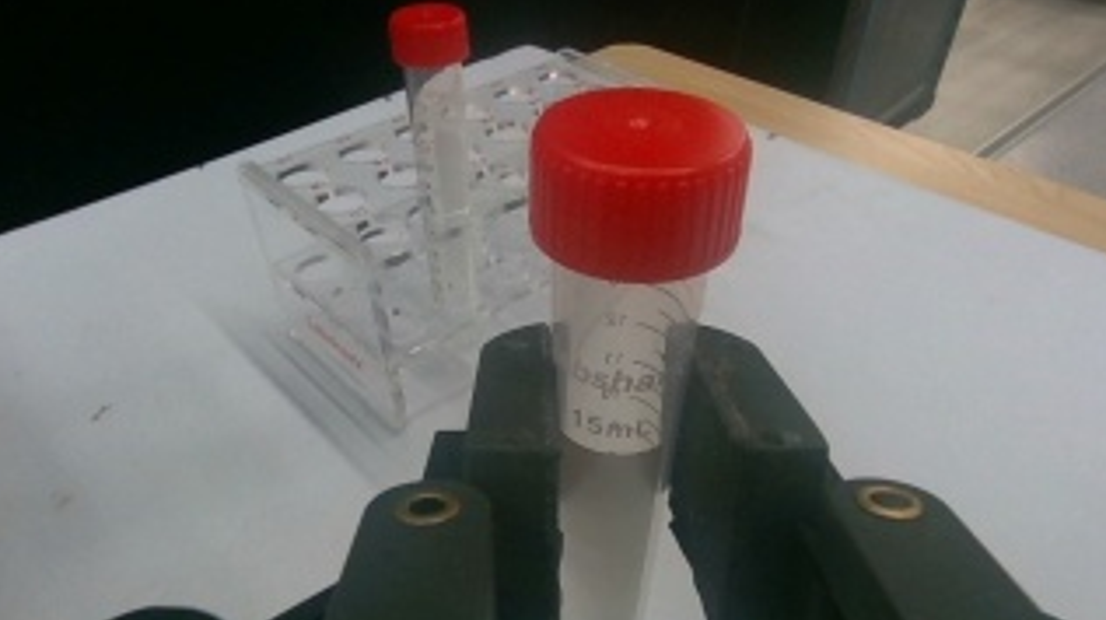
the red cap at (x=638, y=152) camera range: 0.06 meters
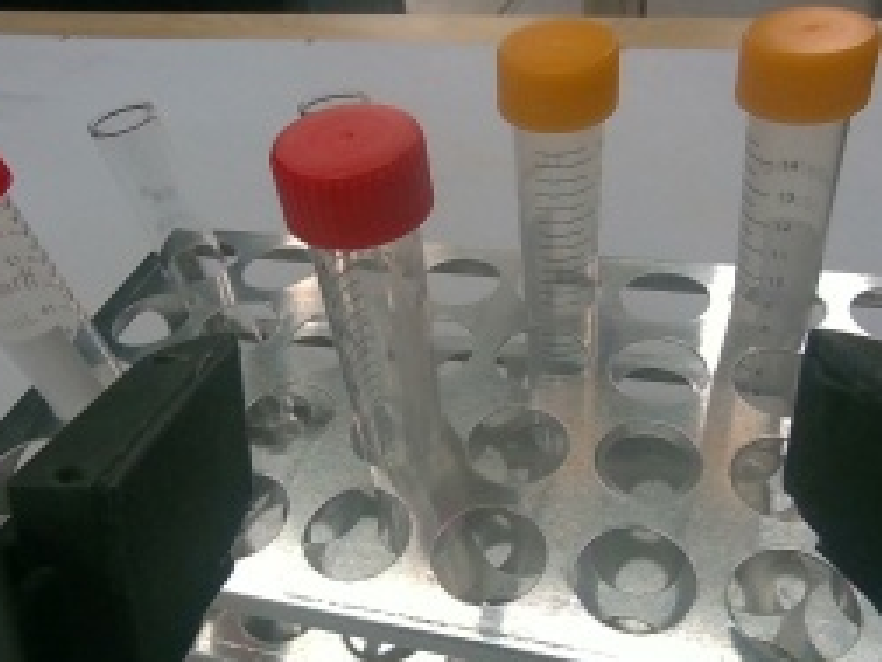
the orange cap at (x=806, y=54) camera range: 0.11 meters
